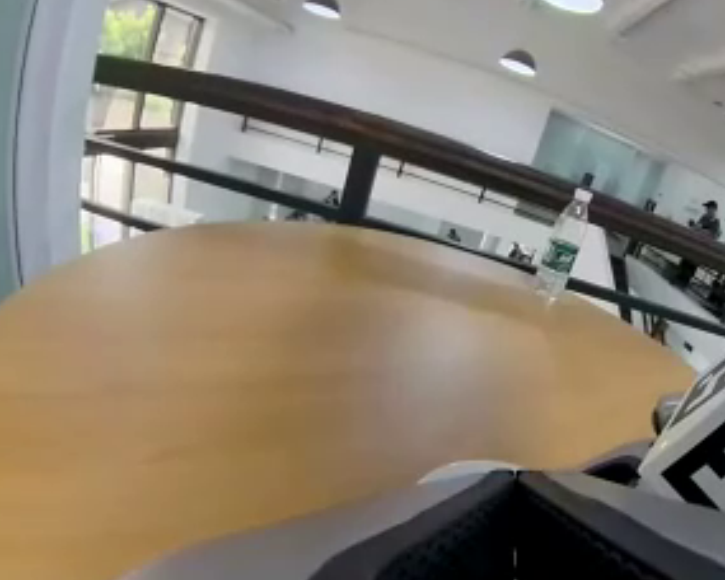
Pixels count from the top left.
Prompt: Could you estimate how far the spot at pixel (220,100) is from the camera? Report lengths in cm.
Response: roughly 89.0 centimetres

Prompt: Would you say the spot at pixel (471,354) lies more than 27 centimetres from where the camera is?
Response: yes

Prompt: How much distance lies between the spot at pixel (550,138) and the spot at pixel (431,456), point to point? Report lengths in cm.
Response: roughly 660.8 centimetres

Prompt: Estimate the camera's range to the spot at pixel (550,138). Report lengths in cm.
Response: roughly 556.4 centimetres

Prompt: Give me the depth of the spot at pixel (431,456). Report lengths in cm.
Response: roughly 30.3 centimetres

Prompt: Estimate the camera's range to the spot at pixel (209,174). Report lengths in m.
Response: roughly 0.963 metres

